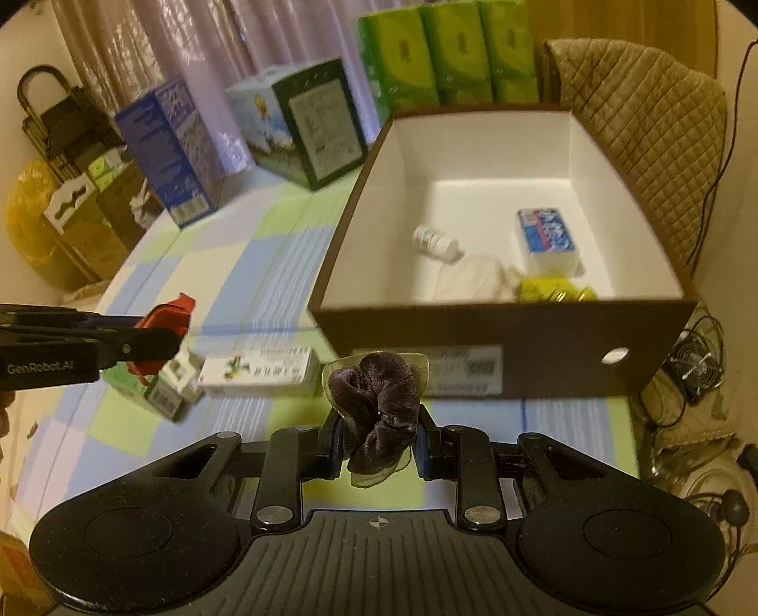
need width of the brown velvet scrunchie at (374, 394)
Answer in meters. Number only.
0.028

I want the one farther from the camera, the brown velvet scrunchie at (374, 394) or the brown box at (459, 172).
brown box

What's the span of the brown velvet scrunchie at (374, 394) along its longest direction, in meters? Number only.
0.042

